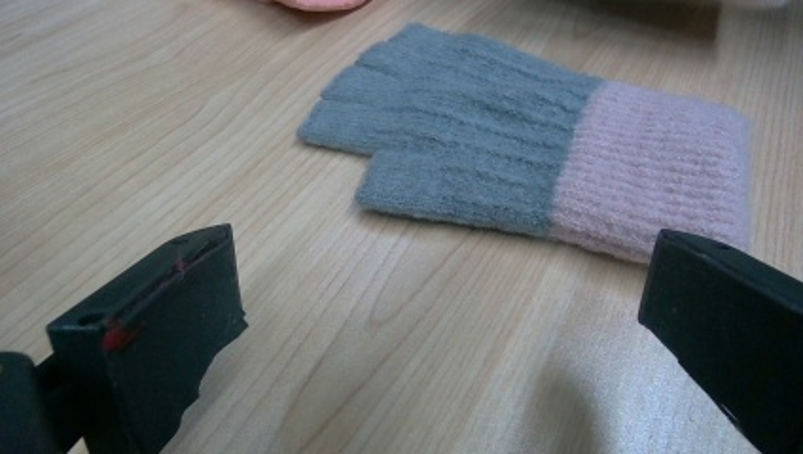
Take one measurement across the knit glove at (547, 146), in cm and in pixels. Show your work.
True size: about 15.7 cm
Opposite edges: (319, 102), (746, 185)
Apparent size = sqrt((746 - 319)^2 + (185 - 102)^2) = 435 px
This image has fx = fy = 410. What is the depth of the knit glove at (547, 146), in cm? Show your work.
Distance from the camera = focal length * true size / apparent size = 410 * 15.7 / 435 = 14.8 cm
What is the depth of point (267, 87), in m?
0.198
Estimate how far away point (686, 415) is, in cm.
10.3
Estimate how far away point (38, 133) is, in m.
0.183
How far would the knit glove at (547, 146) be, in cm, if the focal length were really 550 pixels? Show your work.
Distance from the camera = focal length * true size / apparent size = 550 * 15.7 / 435 = 19.9 cm
